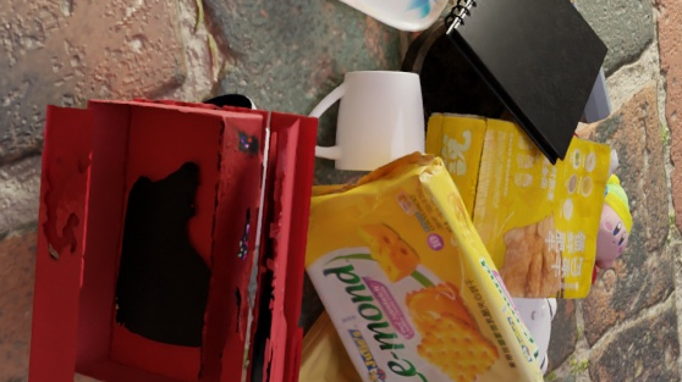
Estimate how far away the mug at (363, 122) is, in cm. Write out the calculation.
Edges: (309, 116), (423, 116)
True span ≈ 10.3 cm
Span in the image = 423 - 309 = 114 px
Focal length ≈ 1120 px
Depth = focal length × true span / span in the image = 1120 × 10.3 / 114 = 101.2 cm
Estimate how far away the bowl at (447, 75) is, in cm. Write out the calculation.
Edges: (437, 21), (506, 118)
True span ≈ 11.6 cm
Span in the image = √((506 - 437)² + (118 - 21)²) = 119 px
Depth = focal length × true span / span in the image = 1120 × 11.6 / 119 = 109.2 cm
